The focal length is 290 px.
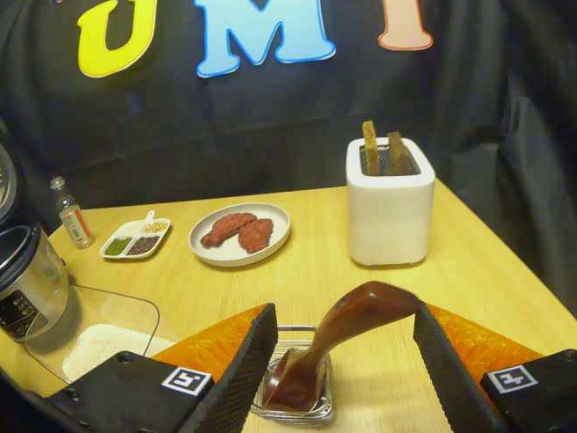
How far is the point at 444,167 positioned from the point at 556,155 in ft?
1.24

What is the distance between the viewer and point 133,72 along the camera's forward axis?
619mm

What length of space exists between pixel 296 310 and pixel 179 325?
17.7 cm

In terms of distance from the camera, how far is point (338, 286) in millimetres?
399

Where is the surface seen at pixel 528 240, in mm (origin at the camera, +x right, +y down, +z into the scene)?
(671, 100, 590)

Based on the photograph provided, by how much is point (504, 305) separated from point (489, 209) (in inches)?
22.97

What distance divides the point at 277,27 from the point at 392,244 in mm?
661

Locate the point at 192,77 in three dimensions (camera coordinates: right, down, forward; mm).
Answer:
(-283, -413, 651)

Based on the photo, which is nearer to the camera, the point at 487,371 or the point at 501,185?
the point at 487,371

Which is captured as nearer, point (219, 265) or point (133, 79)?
point (219, 265)

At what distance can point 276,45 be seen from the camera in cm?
61.0

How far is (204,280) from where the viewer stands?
0.46 meters

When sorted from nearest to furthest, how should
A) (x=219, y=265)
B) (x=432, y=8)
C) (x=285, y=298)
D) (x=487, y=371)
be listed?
(x=487, y=371), (x=285, y=298), (x=219, y=265), (x=432, y=8)

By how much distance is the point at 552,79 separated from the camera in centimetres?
40.4

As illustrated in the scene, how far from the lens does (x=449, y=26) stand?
0.55 m

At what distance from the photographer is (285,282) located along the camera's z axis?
42.6 centimetres

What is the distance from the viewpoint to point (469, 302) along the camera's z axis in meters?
0.31

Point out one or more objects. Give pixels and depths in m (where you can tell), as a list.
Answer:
- white square chopstick holder [390, 212]: 0.359 m
- brown ladle [299, 401]
- dark brown wooden spoon [330, 340]
- light wooden table [484, 282]: 0.329 m
